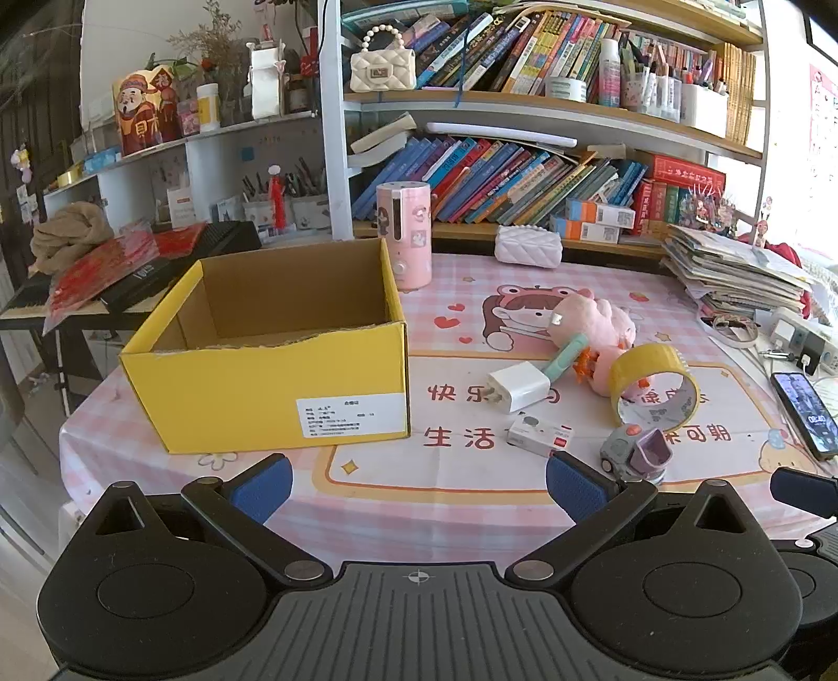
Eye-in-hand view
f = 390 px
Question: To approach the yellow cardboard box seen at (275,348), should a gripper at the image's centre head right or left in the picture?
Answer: Left

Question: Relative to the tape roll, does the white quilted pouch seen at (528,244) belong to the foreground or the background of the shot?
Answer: The background

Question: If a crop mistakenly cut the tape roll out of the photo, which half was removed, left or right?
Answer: Right

